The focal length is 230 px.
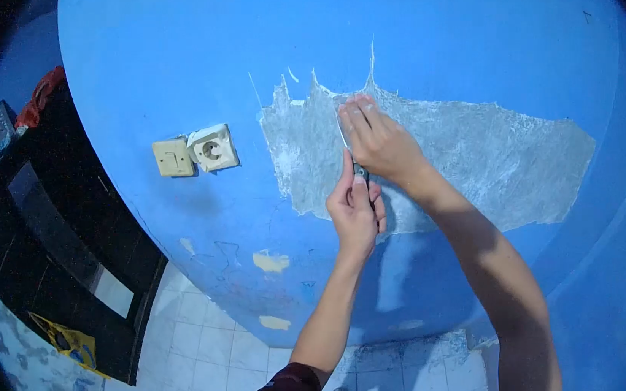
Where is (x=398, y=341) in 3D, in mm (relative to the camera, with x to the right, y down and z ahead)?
(552, 956, 1244)

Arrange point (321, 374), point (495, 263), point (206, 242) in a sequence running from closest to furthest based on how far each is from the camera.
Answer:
point (495, 263) → point (321, 374) → point (206, 242)

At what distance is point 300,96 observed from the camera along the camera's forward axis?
0.335 meters

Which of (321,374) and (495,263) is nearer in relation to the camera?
(495,263)

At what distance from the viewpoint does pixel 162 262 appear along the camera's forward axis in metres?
1.904

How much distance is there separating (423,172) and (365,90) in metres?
0.150

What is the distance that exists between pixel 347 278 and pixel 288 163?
0.223m

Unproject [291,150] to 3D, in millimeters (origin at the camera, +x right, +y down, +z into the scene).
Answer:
(-37, -77, 398)

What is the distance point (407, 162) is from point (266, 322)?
0.962 metres

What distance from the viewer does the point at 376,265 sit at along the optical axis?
62.3cm

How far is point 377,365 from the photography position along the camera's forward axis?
3.824 ft

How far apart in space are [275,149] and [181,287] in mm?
1985

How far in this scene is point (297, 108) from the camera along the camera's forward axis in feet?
1.138

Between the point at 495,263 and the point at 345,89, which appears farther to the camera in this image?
the point at 345,89

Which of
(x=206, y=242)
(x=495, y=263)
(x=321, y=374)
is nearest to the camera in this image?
(x=495, y=263)

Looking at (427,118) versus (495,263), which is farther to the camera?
(427,118)

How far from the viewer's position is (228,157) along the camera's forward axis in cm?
39.0

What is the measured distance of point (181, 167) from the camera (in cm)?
39.9

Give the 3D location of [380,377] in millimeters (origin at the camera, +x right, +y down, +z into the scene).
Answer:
(412, 1149, 1098)

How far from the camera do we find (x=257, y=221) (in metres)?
0.518

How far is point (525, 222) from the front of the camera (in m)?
0.509

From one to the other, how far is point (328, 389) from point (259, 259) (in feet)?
3.734

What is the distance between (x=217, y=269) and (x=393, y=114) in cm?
64.7
